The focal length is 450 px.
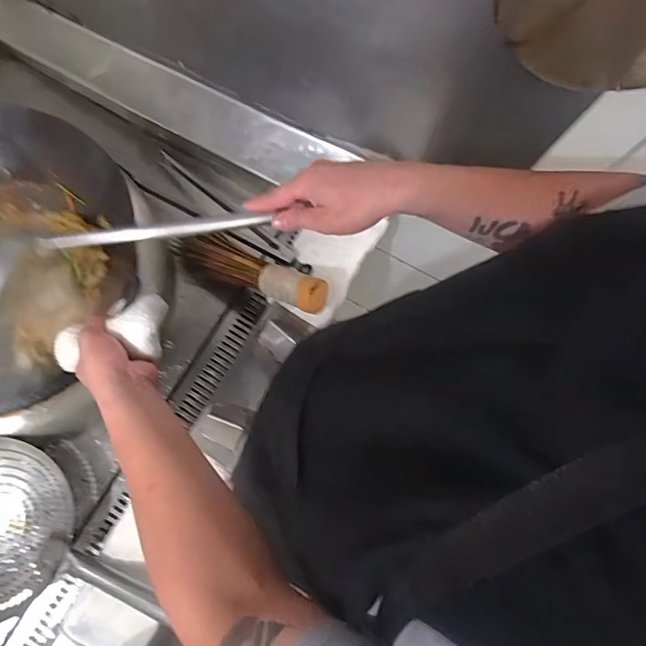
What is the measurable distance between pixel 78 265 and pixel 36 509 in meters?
0.369

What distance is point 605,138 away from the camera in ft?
1.971

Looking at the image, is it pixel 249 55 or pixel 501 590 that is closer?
pixel 501 590

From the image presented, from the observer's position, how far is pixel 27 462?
57.6cm

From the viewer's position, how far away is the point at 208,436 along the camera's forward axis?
0.619 m

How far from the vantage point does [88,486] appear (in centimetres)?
63.7

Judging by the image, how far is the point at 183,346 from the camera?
29.22 inches

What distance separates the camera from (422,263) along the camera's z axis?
1.005 m

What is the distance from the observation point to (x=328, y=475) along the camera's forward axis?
0.300 meters

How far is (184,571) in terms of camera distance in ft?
0.966

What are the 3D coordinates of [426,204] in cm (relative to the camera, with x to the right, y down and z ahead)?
(8.8, -11.0, 44.7)

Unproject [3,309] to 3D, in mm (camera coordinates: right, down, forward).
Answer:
(-431, -19, 530)

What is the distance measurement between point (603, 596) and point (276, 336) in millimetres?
519

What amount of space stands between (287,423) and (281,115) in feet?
1.950

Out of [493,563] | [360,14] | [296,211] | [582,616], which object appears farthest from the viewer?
[360,14]

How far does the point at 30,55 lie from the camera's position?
2.575 ft

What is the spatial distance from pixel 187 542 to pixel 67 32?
3.043 ft

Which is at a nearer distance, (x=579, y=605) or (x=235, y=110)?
(x=579, y=605)

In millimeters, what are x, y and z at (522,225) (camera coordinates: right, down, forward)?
(168, -86, 443)

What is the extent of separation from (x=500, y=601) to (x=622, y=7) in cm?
49.5

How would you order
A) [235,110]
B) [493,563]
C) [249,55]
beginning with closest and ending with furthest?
[493,563] < [249,55] < [235,110]

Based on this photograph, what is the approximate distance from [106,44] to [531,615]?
994 millimetres

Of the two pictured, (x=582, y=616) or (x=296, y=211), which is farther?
(x=296, y=211)
